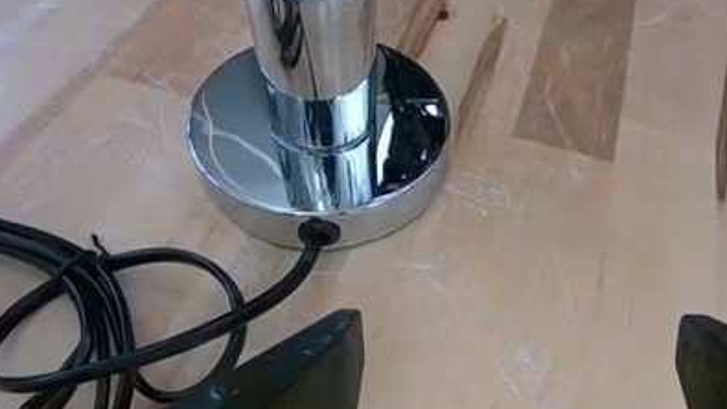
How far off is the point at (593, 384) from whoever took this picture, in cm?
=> about 19.6 centimetres
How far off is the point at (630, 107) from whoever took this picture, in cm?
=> about 29.2 centimetres
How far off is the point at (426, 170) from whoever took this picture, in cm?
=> about 22.8 centimetres
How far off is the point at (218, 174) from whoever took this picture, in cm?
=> about 22.3 centimetres
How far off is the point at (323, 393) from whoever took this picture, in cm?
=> about 8.7 centimetres
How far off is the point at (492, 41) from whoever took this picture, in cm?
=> about 32.0 centimetres
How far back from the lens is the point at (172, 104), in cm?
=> about 27.8 centimetres
